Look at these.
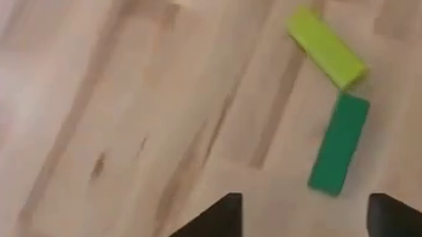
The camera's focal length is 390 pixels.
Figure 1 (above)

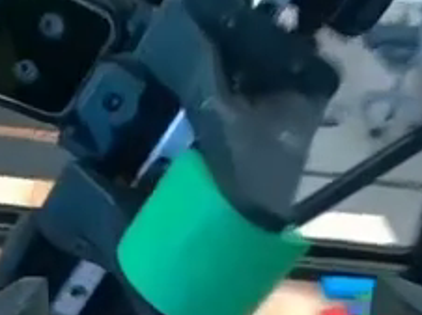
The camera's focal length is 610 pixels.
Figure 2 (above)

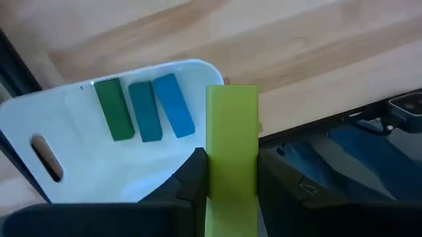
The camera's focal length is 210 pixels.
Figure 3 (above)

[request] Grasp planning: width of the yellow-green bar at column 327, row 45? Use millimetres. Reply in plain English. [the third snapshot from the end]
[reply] Something like 28 millimeters.
